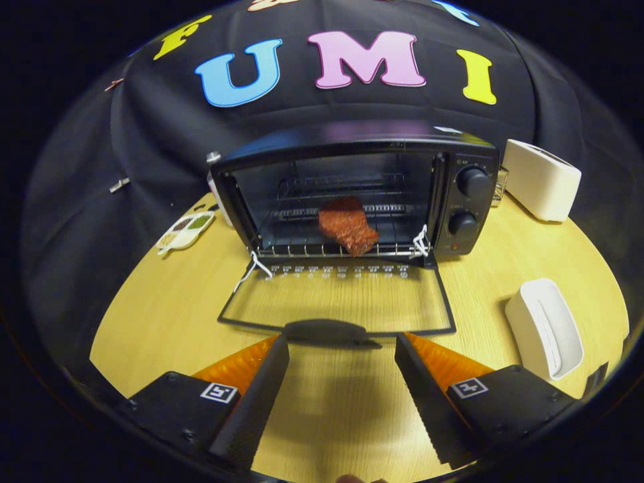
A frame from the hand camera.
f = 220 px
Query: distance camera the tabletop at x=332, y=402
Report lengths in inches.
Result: 6.3 in from the camera.
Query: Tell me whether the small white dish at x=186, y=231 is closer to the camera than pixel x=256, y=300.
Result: No.
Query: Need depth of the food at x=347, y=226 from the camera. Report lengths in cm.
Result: The food at x=347, y=226 sits about 25.5 cm away.
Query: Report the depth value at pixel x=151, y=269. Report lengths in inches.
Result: 16.1 in or so.
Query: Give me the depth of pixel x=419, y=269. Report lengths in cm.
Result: I'd estimate 28.1 cm.
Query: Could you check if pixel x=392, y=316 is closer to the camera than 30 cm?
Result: Yes.
